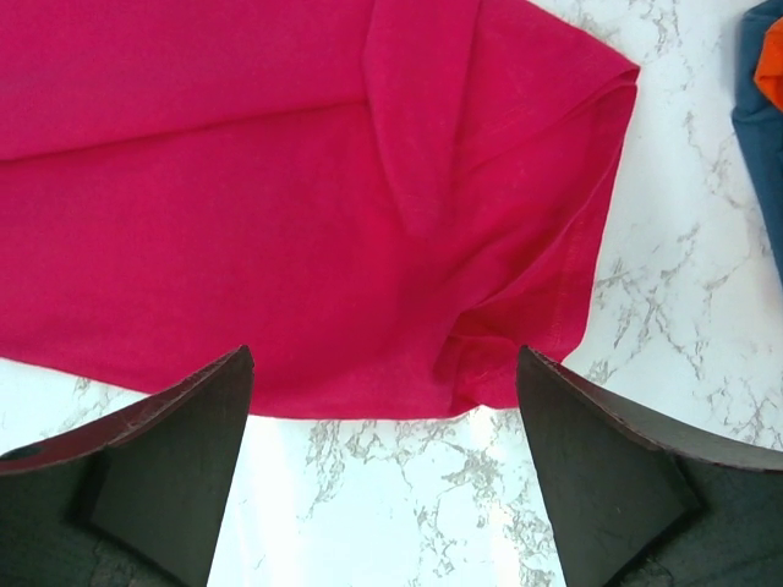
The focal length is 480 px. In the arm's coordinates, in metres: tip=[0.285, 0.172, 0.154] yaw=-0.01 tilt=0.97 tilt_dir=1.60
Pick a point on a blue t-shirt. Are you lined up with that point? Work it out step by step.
Blue t-shirt: at (762, 135)
Where the gripper would land if it went straight down: (395, 354)
Gap right in the picture: about 0.223 m
Gap up in the picture: about 0.129 m
Picture right, in the arm's axes = (cos(yaw), sin(yaw)) = (cos(-0.01), sin(-0.01)) = (1.000, -0.010)
Picture up, in the arm's axes = (-sin(yaw), cos(yaw)) = (0.010, 1.000)
Move = gap right * picture right + gap up * picture up = 0.223 * (1.000, -0.010) + 0.129 * (0.010, 1.000) = (0.224, 0.127) m
New position = tip + move = (0.285, 0.172) + (0.224, 0.127) = (0.509, 0.299) m
Distance to move = sqrt(0.224^2 + 0.127^2) = 0.257 m
Lined up (within 0.02 m)? 0.257 >= 0.02, so no
